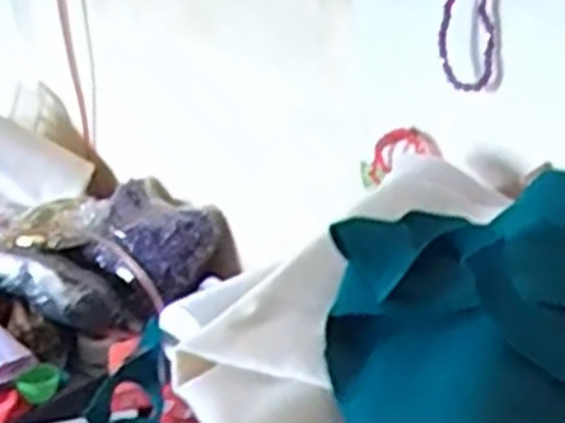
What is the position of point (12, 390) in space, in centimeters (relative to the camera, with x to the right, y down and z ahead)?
(-27.8, 18.6, 96.8)

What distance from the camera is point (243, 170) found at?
110.2cm

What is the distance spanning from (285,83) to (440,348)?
595mm

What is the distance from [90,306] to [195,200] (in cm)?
18.7

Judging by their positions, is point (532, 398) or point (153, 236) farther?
point (153, 236)

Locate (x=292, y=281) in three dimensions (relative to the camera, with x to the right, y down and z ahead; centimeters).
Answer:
(0.6, 4.4, 58.0)

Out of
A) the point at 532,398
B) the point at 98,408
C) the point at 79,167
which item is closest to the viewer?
the point at 532,398

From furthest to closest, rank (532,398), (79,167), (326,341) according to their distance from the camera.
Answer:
(79,167) > (326,341) > (532,398)

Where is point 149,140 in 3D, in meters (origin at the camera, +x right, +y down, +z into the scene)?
(-0.171, -0.092, 1.206)

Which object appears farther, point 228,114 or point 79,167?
point 79,167

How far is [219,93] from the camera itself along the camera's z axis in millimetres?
1093

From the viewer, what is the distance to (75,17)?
1153 millimetres

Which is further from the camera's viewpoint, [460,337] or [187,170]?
[187,170]

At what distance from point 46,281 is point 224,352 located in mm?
551

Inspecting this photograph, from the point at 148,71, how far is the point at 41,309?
33.0cm

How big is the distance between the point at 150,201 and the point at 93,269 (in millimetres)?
108

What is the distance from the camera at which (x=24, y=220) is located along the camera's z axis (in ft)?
3.785

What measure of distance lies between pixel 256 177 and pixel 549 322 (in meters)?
0.687

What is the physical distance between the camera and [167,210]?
110.9 cm

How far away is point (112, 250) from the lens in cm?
108.6

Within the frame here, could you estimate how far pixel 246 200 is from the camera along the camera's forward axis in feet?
3.679

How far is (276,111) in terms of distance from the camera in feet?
3.497

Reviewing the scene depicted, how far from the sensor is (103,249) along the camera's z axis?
109.6 cm
